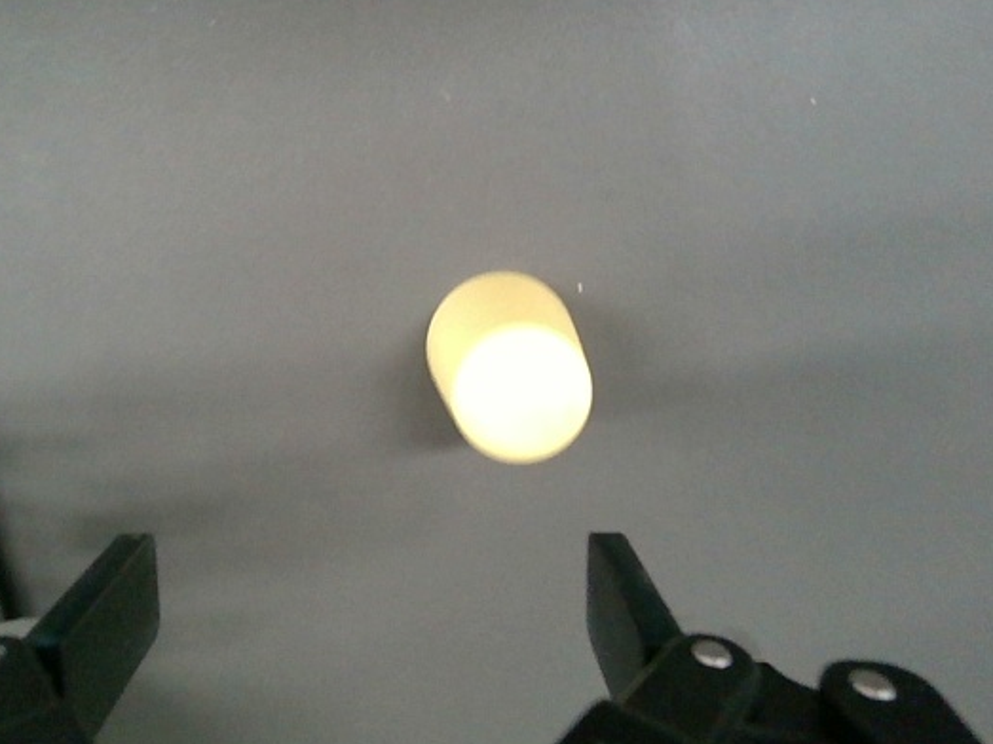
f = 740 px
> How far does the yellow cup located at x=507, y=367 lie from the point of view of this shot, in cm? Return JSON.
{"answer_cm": 29.2}
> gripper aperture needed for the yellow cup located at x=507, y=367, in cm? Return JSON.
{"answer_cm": 6.2}
